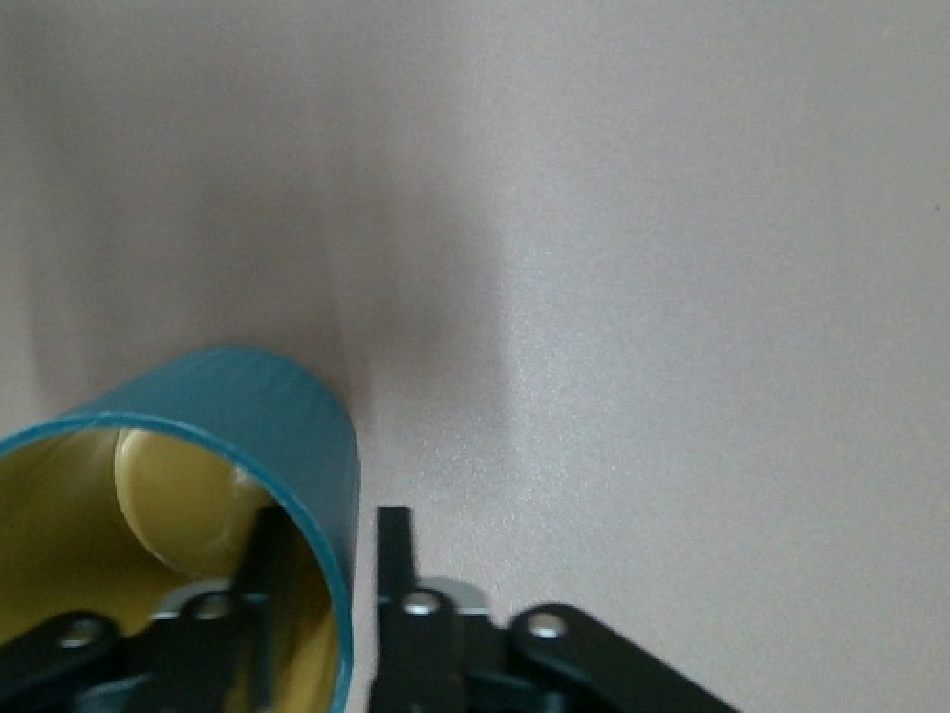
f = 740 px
[request] Find the cup. Give the pixel, then the depth in meters.
[reply] (148, 555), 0.214m
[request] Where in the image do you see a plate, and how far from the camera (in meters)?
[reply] Plate not visible.
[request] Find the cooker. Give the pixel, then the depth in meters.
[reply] Not in this picture.
